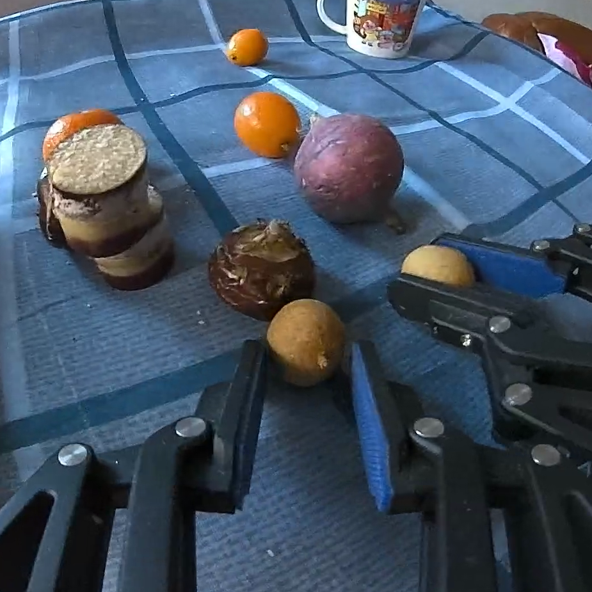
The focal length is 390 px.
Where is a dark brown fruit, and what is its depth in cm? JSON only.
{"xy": [262, 271], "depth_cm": 13.1}
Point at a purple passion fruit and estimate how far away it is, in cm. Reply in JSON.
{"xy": [349, 176], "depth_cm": 15.2}
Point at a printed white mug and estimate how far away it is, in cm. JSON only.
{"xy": [381, 9], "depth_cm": 34.9}
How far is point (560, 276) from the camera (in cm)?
12.4
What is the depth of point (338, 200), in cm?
15.8
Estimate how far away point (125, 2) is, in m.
0.32
